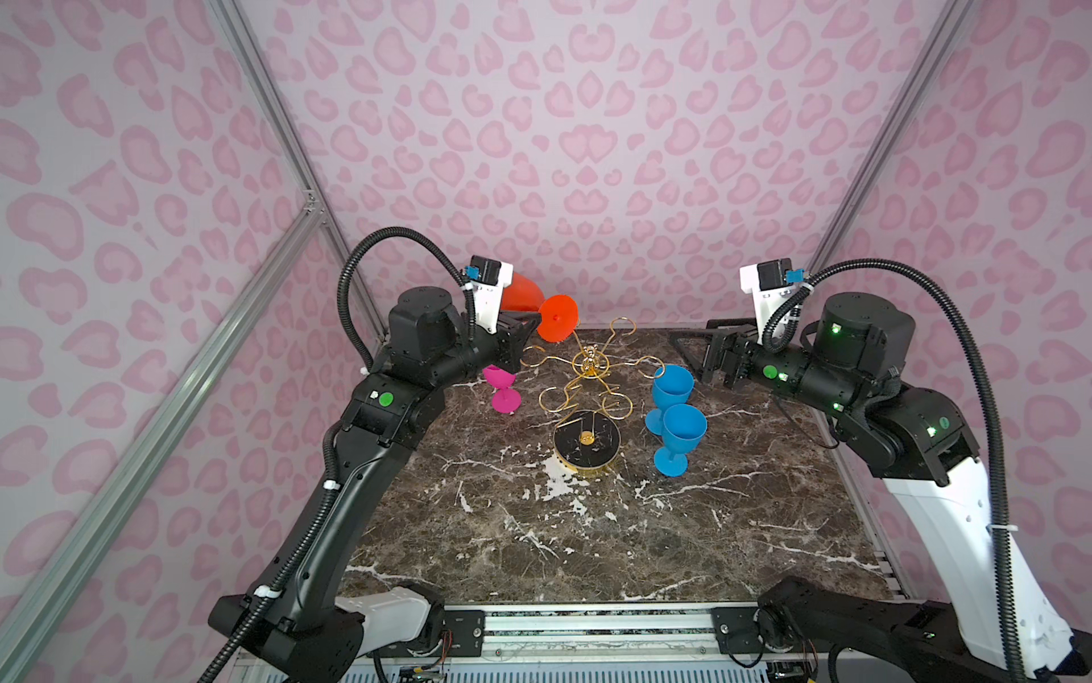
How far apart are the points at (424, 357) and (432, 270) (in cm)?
72.5
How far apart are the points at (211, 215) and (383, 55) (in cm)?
40.9
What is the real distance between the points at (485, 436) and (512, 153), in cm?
63.0
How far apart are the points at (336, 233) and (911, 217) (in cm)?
122.6
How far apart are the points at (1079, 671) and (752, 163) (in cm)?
89.1
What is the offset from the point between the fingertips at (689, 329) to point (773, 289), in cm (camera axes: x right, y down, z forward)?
5.8, -3.5, -10.9
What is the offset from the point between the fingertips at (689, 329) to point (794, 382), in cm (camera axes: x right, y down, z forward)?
7.8, 6.6, -11.6
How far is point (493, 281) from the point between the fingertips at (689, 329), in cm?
26.6
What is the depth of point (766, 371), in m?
0.48
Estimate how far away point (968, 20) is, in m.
0.70
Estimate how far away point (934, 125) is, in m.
0.78
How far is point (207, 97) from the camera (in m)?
0.68
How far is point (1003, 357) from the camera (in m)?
0.67
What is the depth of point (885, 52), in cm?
76.6
